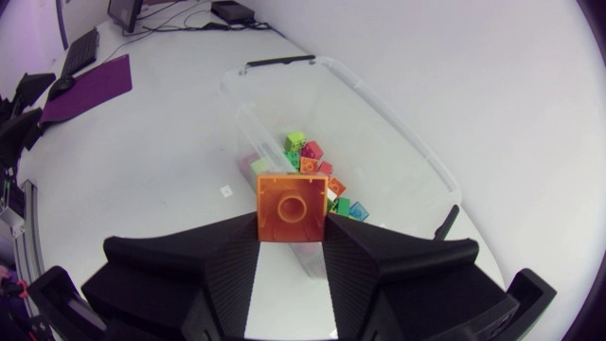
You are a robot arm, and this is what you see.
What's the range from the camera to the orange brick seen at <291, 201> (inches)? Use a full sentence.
The orange brick seen at <291, 201> appears at a camera distance of 3.7 inches.
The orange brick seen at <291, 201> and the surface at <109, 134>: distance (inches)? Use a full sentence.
Measured point to point, the orange brick seen at <291, 201> and the surface at <109, 134> are 17.9 inches apart.
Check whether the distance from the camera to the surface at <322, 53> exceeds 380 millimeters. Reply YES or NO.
YES
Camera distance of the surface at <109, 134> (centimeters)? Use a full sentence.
From where the picture was taken, the surface at <109, 134> is about 32.5 centimeters away.
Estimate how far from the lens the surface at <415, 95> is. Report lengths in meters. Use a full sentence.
From where the picture was taken, the surface at <415, 95> is about 0.473 meters away.
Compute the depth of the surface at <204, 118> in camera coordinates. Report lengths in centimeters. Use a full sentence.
The camera sees the surface at <204, 118> at a depth of 40.7 centimeters.
